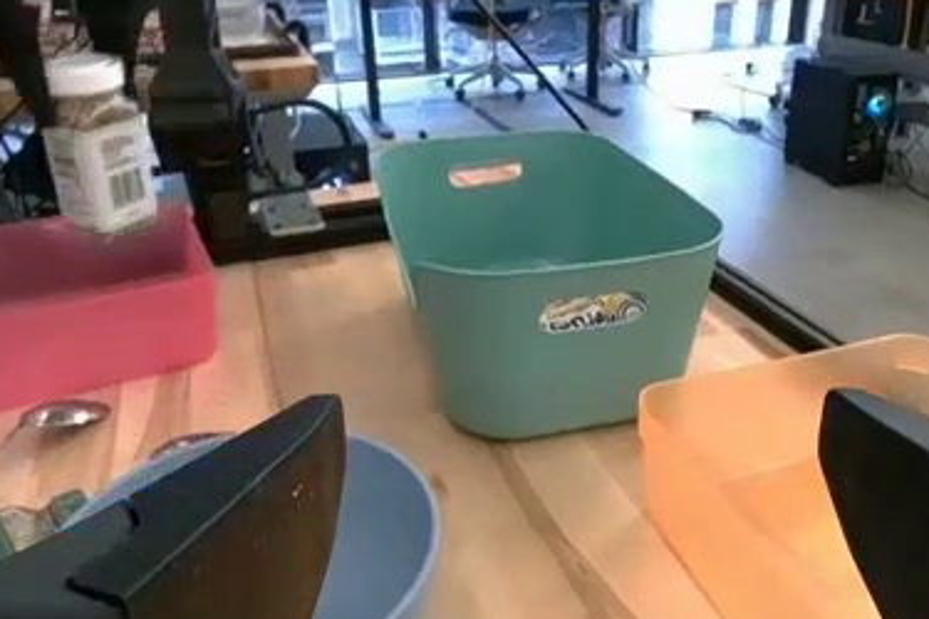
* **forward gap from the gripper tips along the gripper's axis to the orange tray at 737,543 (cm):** 18.2
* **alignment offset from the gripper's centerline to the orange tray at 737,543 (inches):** right 3.0 / down 6.2
